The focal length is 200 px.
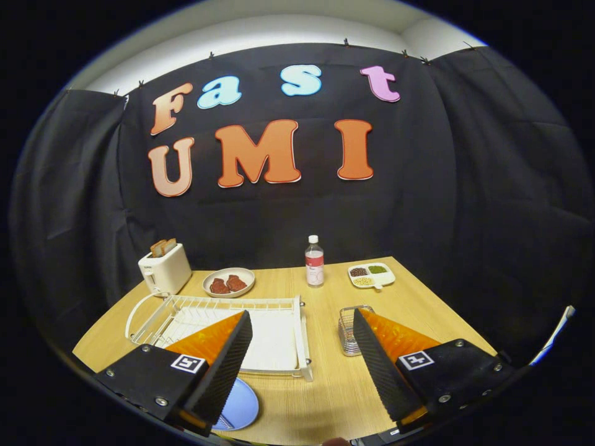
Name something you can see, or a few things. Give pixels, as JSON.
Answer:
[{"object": "light wooden tabletop", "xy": [325, 396]}]

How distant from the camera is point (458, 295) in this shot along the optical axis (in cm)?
72.0

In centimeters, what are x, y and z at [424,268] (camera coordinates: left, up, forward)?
(-62.8, -25.1, 83.6)

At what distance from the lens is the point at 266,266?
0.874 metres

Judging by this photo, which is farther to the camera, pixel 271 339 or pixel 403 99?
pixel 403 99

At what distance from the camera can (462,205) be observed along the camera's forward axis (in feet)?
2.364

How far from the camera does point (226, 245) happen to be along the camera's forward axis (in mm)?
860

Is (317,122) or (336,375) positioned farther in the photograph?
(317,122)

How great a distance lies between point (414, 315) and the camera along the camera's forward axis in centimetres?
40.2

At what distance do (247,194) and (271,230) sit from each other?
197 mm

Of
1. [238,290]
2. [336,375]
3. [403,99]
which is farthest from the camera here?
[403,99]

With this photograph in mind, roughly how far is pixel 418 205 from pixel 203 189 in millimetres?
949

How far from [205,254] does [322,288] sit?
58.0cm

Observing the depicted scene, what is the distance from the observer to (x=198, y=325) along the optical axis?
0.417 m

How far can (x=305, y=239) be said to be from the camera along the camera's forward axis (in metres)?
0.846

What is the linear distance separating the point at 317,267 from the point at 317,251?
57mm

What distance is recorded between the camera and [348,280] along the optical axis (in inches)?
25.74

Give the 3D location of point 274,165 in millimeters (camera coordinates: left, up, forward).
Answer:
(90, 263, 780)
